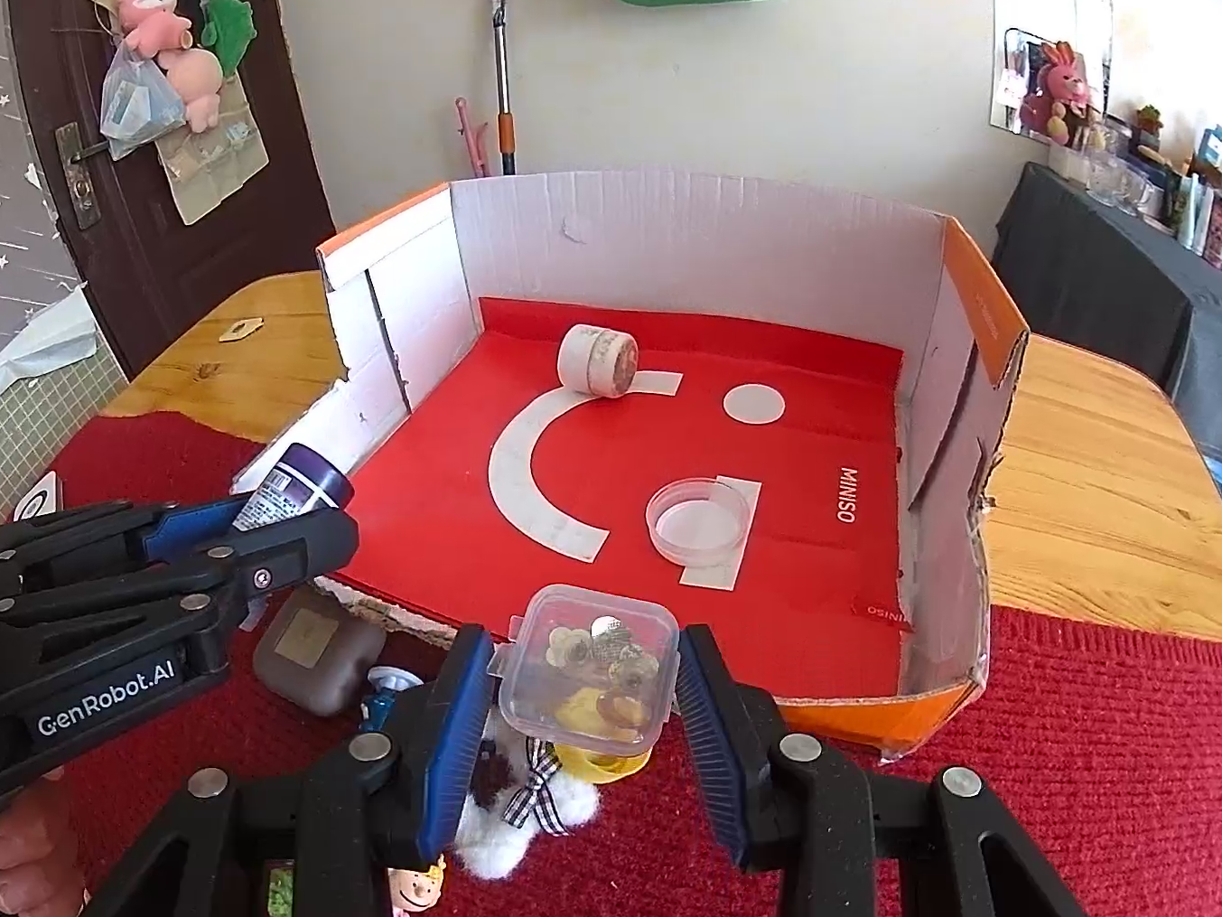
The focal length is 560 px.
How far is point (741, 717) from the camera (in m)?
0.08
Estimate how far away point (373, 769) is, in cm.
6.9
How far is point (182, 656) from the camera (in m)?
0.09
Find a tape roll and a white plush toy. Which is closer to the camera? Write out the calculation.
Tape roll: at (596, 360), depth ≈ 27.0 cm
White plush toy: at (491, 840), depth ≈ 14.0 cm
Comparison: 14.0 < 27.0
Answer: white plush toy
